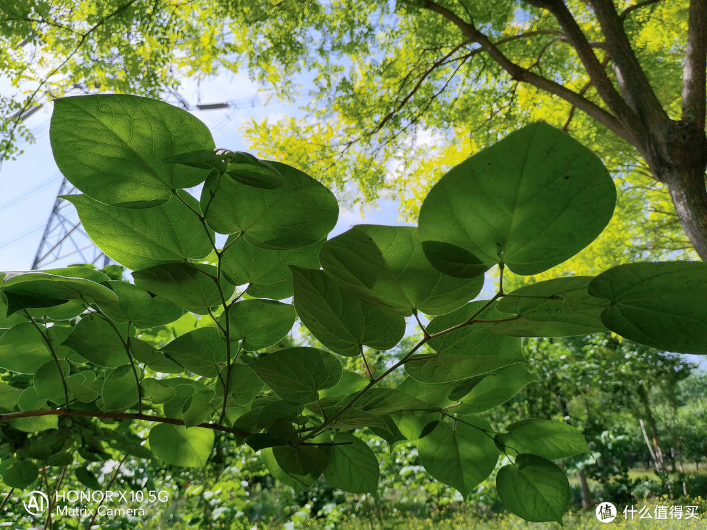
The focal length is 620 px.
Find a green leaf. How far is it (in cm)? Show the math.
Location: (517, 205)
Opposite edges: (422, 240), (607, 173)
Span in the image = √((607 − 422)² + (240 − 173)²) = 197 px
Physical span ≈ 9.5 cm
Distance from the camera = focal length × physical span ÷ span in the image = 620 × 9.5 ÷ 197 = 29.9 cm
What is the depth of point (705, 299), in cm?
30.1
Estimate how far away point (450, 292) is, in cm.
34.0
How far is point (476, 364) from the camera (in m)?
0.374
